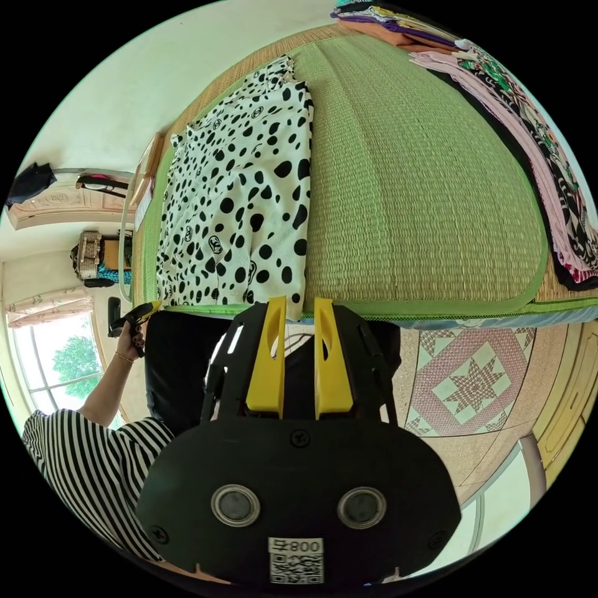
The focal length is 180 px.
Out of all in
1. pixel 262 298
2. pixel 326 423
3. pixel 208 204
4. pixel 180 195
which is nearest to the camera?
pixel 326 423

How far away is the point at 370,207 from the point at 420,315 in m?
0.130

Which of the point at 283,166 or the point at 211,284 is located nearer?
the point at 283,166

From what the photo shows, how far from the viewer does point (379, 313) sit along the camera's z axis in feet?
0.576

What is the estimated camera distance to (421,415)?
66.0 cm

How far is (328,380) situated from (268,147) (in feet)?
1.104

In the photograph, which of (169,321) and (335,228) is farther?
(169,321)

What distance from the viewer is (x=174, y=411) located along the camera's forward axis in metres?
0.361

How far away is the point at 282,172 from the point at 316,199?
75 mm

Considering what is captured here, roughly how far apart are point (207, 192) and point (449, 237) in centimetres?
45.7

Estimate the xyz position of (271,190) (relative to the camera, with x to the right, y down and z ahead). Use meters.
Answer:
(-0.046, -0.169, 0.228)

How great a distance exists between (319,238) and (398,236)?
0.095 metres

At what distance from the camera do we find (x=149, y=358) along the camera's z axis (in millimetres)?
413

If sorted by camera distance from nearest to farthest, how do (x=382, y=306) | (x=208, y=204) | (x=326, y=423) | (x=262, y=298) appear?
(x=326, y=423) → (x=382, y=306) → (x=262, y=298) → (x=208, y=204)

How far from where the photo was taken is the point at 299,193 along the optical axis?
0.678 ft

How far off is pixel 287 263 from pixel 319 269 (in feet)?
0.143

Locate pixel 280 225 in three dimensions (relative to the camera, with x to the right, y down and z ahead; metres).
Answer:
(-0.030, -0.107, 0.227)

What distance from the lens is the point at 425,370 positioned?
64.7cm

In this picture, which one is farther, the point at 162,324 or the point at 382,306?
the point at 162,324

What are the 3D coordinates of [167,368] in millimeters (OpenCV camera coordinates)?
(-405, 194, 411)

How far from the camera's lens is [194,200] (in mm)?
350

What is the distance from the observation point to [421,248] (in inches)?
5.99

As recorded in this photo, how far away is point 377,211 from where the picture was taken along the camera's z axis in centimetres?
16.9
